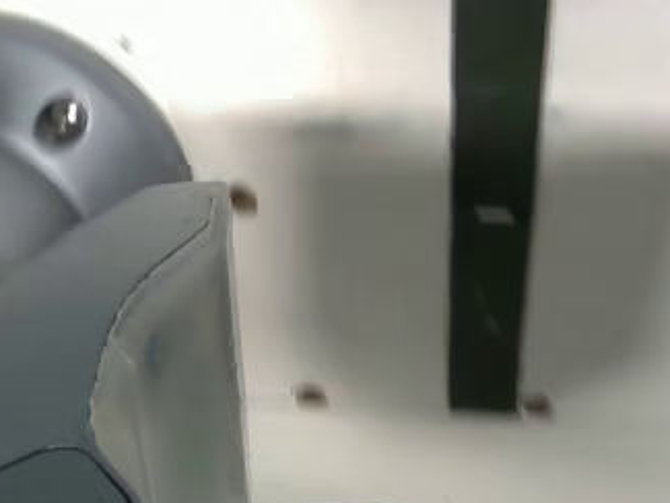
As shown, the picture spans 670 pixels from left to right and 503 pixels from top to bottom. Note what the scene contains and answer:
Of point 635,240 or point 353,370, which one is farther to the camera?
point 353,370

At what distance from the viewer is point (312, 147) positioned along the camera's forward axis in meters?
0.20

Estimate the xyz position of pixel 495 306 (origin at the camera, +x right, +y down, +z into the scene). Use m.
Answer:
(0.041, 0.014, 0.219)

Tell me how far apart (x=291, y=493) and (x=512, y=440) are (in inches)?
2.99

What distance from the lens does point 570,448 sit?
9.64 inches

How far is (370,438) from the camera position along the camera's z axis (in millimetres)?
252

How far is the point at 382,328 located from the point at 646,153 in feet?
0.26

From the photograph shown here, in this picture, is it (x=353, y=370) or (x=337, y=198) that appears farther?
(x=353, y=370)

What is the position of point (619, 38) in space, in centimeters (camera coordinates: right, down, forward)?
(5.8, -4.4, 17.7)

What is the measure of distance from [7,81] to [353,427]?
143mm

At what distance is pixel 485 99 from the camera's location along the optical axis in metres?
0.19

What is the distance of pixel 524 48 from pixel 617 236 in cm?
5.3

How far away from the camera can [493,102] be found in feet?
0.61

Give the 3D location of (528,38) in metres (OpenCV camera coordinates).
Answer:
(0.040, -0.045, 0.178)

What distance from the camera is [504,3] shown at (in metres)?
0.17

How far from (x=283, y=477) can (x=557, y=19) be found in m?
0.17

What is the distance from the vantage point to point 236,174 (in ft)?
0.67

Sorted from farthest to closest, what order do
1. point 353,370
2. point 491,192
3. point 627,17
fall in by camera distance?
point 353,370 → point 491,192 → point 627,17

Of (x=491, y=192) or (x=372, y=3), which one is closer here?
(x=372, y=3)

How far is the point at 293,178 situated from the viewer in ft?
0.67

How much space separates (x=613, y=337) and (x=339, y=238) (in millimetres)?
76

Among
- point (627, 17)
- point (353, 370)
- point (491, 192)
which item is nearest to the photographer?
point (627, 17)

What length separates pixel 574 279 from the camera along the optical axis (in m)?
0.21
